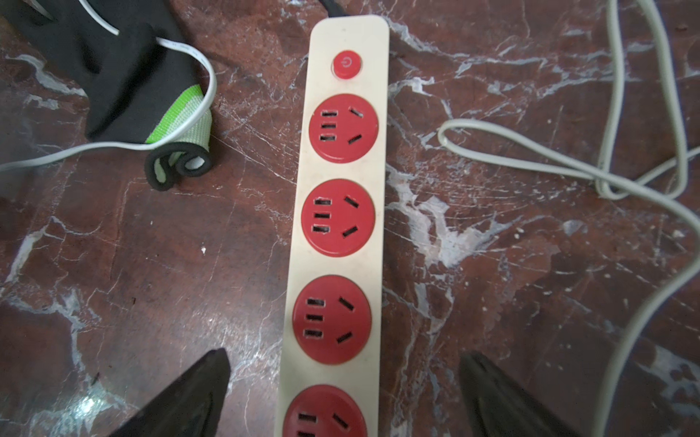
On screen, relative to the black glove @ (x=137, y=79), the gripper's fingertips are lower.
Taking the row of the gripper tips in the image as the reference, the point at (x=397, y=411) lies below it.
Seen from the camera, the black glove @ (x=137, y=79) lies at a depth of 17 cm.
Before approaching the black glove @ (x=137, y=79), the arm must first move 14 cm to the left and 9 cm up.
